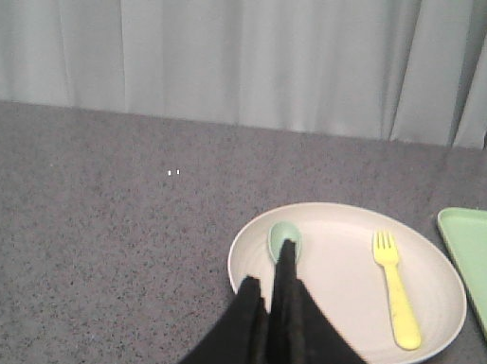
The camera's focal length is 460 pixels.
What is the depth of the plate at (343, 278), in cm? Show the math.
Actual size ≈ 22.4 cm
Opposite edges: (251, 221), (457, 333)
Size in pixels = sqrt((457 - 251)^2 + (333 - 221)^2) = 234 px
Depth = focal length * actual size / size in pixels = 460 * 22.4 / 234 = 44.0 cm
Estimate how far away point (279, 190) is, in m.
0.615
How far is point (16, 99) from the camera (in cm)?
75.6
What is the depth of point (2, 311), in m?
0.401
